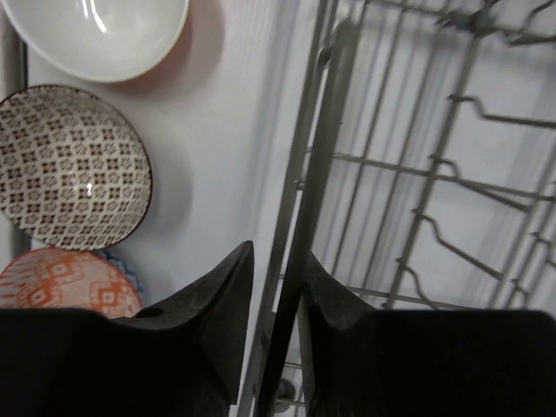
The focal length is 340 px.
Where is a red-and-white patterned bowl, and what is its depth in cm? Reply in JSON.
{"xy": [49, 277], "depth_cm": 30.1}
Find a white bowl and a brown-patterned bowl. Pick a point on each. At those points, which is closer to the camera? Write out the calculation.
White bowl: at (105, 41), depth ≈ 25.1 cm
Brown-patterned bowl: at (76, 178), depth ≈ 28.2 cm
Depths: 25.1 < 28.2
Closer: white bowl
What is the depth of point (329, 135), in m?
0.084
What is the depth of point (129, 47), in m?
0.253
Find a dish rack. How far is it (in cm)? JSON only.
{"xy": [420, 188], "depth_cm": 29.9}
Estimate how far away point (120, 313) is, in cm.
31.8
